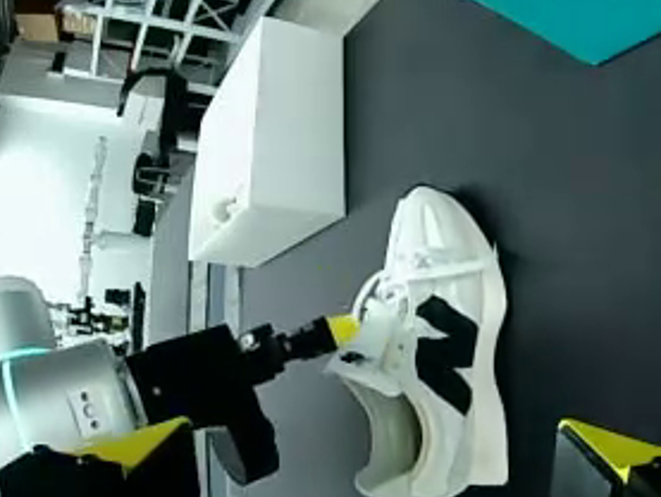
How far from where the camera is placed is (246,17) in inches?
159.94

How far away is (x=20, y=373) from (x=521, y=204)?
405 millimetres

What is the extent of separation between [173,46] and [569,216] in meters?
5.135

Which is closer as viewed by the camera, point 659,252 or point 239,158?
point 659,252

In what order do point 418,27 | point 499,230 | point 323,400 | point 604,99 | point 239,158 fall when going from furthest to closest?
point 239,158 > point 323,400 > point 418,27 > point 499,230 > point 604,99

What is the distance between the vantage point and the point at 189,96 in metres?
4.004

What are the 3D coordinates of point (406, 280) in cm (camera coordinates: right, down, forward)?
(6.3, 2.7, 40.9)

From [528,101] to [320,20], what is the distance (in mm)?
2923

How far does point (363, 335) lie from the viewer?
403mm

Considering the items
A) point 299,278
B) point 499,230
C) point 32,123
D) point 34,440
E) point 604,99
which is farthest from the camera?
point 32,123

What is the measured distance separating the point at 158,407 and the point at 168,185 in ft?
12.399

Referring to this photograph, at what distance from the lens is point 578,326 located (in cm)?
34.3

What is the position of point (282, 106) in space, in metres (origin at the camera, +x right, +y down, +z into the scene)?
(-0.068, -0.196, 0.675)

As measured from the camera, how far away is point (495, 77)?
1.475 ft

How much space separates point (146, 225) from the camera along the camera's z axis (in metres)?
4.008

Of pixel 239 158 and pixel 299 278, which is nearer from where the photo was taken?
pixel 299 278

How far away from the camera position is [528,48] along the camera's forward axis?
41.1cm

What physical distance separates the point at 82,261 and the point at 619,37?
4.234 metres

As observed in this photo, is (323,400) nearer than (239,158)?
Yes

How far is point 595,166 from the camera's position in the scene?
34.0 centimetres

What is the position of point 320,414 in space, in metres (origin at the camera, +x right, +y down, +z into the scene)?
(-0.017, 0.242, 0.705)

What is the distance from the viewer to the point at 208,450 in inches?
52.33

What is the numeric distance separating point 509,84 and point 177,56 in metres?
4.654
